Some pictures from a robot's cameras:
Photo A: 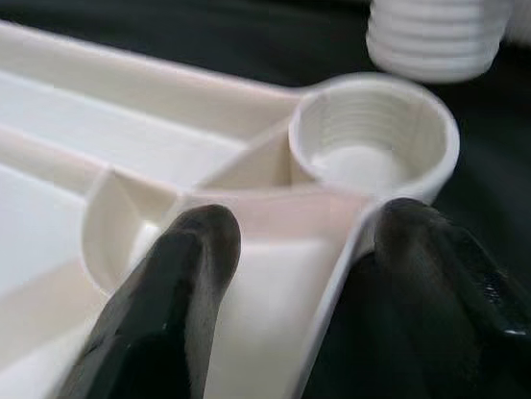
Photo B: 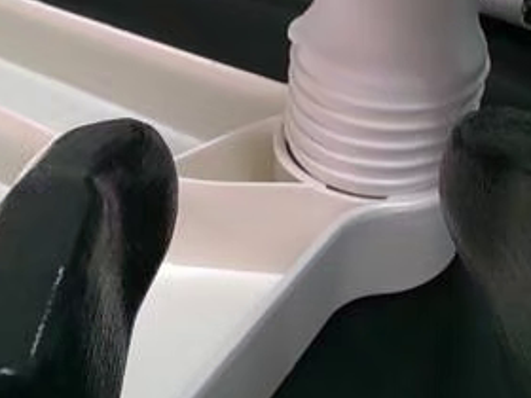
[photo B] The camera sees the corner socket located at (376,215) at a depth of 18.2 cm.
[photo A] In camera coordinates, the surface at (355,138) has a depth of 17.1 cm.
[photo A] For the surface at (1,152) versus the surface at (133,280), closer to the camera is the surface at (133,280).
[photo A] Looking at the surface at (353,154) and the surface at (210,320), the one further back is the surface at (353,154).
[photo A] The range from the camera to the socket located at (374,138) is 16.9 cm.
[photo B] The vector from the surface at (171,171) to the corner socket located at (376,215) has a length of 8.8 cm.
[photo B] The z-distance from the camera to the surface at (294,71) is 18.6 cm.
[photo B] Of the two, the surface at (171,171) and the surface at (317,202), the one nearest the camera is the surface at (171,171).
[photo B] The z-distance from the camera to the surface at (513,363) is 8.7 cm.
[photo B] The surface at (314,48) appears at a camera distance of 17.7 cm.
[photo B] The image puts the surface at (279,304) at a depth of 16.8 cm.
